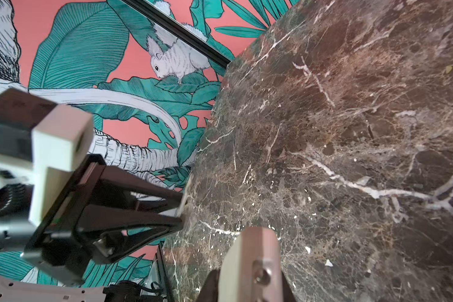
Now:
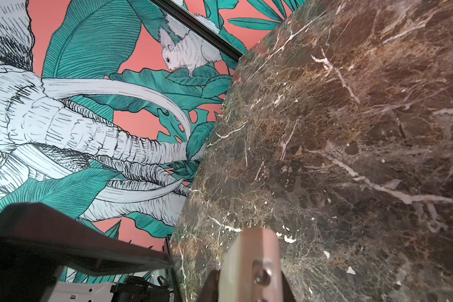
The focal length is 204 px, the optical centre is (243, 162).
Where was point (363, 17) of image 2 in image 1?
[337, 27]
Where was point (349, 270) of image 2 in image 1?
[327, 262]
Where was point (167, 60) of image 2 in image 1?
[156, 68]
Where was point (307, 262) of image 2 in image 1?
[291, 258]
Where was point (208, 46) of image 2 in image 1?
[196, 53]
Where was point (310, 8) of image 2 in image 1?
[291, 18]
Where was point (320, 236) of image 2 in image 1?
[301, 233]
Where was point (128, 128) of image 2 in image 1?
[118, 136]
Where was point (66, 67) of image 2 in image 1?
[54, 77]
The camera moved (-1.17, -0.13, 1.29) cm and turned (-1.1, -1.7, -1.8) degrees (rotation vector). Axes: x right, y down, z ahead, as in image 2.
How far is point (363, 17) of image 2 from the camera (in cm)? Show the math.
Same point in image 1: (337, 27)
Lens distortion: small, but non-square pixels can throw off triangulation
Depth by eye ≈ 29.2 cm
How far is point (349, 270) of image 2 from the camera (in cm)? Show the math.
Same point in image 1: (327, 262)
Lens distortion: small, but non-square pixels can throw off triangulation
Depth by eye ≈ 19.1 cm
